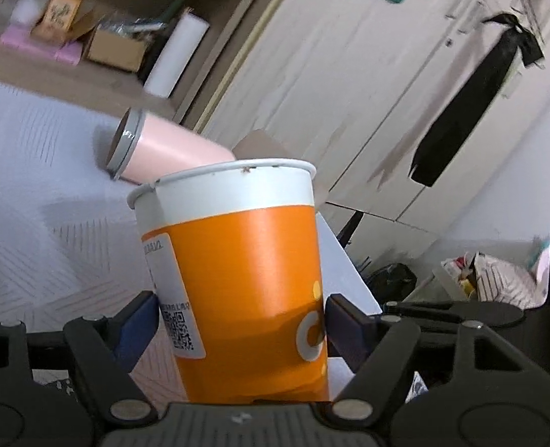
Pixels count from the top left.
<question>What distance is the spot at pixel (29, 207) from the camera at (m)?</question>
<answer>0.225 m</answer>
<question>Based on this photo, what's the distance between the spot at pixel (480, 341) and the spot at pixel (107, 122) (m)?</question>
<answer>0.392 m</answer>
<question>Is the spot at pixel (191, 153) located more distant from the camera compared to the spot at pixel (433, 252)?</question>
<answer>No</answer>
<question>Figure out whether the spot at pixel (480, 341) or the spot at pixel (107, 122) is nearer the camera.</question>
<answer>The spot at pixel (480, 341)</answer>
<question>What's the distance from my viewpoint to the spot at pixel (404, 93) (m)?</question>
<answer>0.804 m</answer>
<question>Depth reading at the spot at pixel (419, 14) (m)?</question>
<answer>0.662 m</answer>
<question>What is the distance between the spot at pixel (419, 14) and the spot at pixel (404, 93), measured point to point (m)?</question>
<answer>0.194 m</answer>
